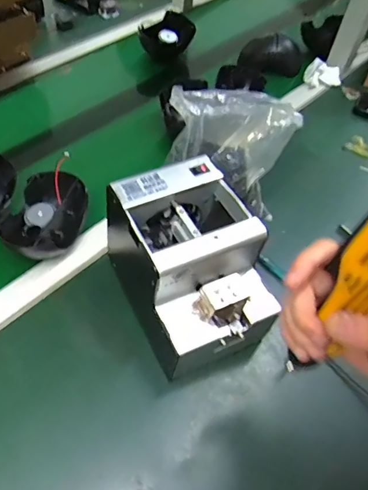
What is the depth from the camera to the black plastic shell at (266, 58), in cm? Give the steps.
Edges: (240, 51), (304, 61)
True size parallel to the image plane ≈ 13.7 cm
Size in pixels = √((304 − 240)² + (61 − 51)²) = 65 px
Focal length ≈ 420 px
Distance from the camera = focal length × true size ÷ size in pixels = 420 × 13.7 ÷ 65 = 88.5 cm
